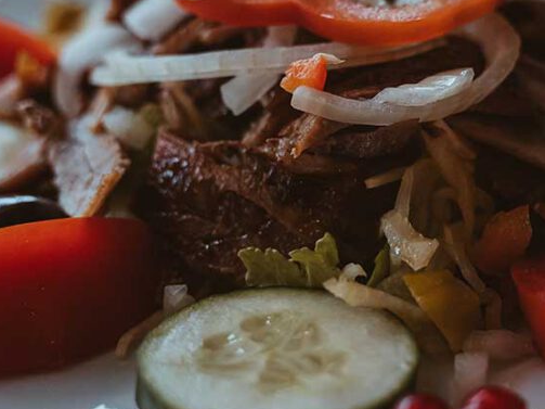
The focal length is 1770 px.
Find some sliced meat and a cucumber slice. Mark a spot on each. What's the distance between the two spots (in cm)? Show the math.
Sliced meat: at (248, 206), depth ≈ 32.3 cm
Cucumber slice: at (272, 379), depth ≈ 27.5 cm
Gap in the image plane ≈ 2.7 cm
Depth gap = 32.3 - 27.5 = 4.8 cm
Distance = √(gap in the image plane² + depth gap²) = √(2.7² + 4.8²) = 5.5 cm
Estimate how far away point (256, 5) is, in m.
0.331
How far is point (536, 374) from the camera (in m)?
0.290
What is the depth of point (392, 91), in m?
0.317
